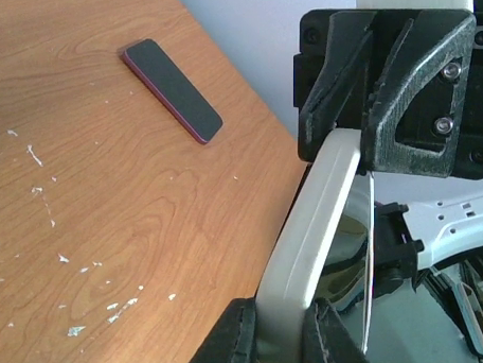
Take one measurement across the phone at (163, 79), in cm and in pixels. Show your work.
True size ≈ 14.7 cm
Endpoints: (133, 45), (213, 135)
Apparent size = √((213 - 133)² + (135 - 45)²) = 120 px
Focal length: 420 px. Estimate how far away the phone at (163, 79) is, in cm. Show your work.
Depth = focal length · true size / apparent size = 420 · 14.7 / 120 = 51.5 cm
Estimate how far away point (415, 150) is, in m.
0.144
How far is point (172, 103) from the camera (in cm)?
50.5
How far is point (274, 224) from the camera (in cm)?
55.7
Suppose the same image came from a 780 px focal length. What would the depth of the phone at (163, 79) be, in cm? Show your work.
Depth = focal length · true size / apparent size = 780 · 14.7 / 120 = 95.5 cm
